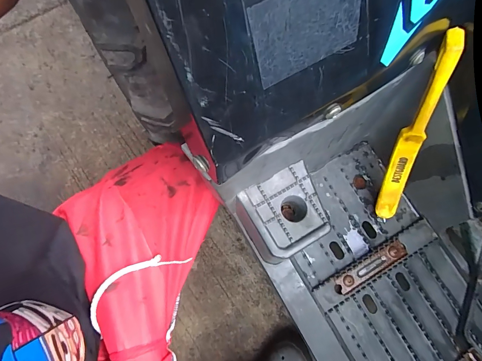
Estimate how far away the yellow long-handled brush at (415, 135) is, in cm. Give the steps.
Edge pixels: (458, 26), (379, 217)
Real span parallel to the image plane ≈ 25.8 cm
Span in pixels = √((458 − 379)² + (217 − 26)²) = 207 px
Focal length ≈ 300 px
Distance from the camera = focal length × real span / span in pixels = 300 × 25.8 / 207 = 37.4 cm
